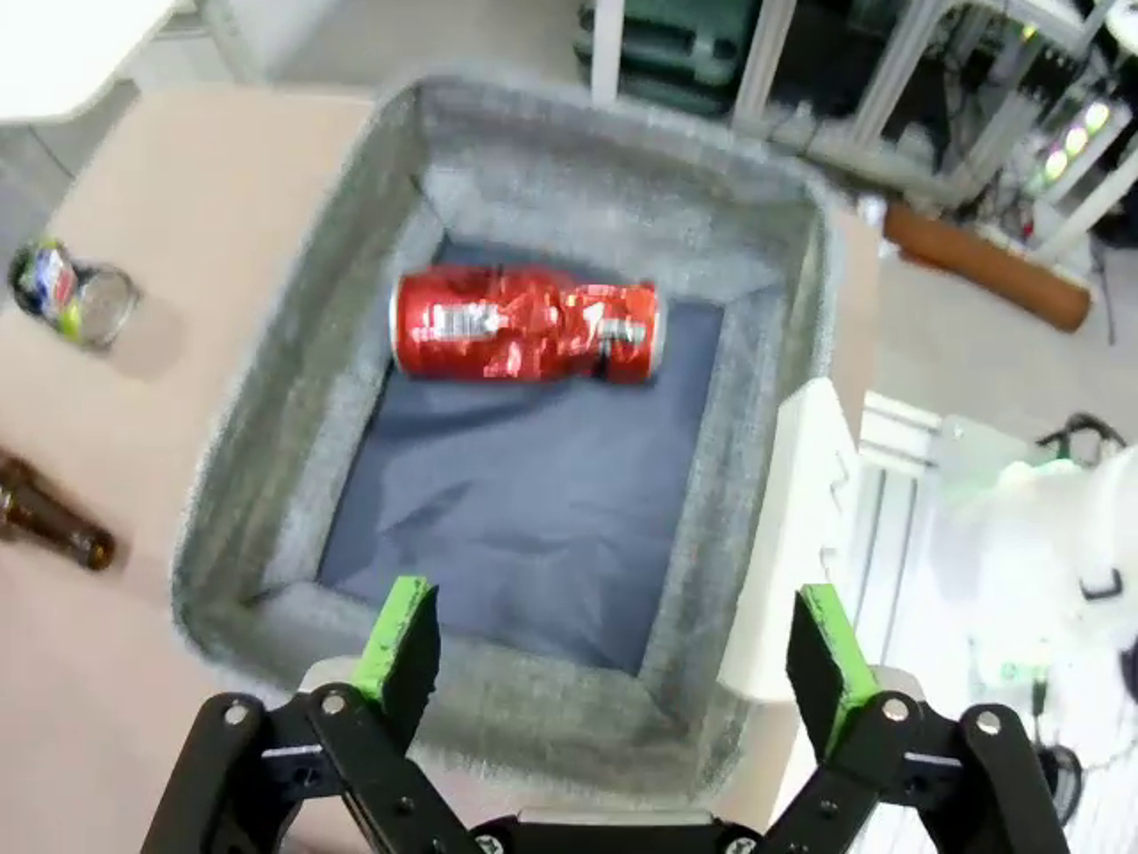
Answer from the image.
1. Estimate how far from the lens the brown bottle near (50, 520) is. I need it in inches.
about 10.8in
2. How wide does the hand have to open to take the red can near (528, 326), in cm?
about 5.6cm
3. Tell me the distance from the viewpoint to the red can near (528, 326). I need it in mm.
about 301mm
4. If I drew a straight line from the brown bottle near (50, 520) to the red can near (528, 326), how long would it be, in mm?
about 288mm
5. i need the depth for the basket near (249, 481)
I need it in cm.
about 24.9cm
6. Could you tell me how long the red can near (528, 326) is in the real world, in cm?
about 12.9cm
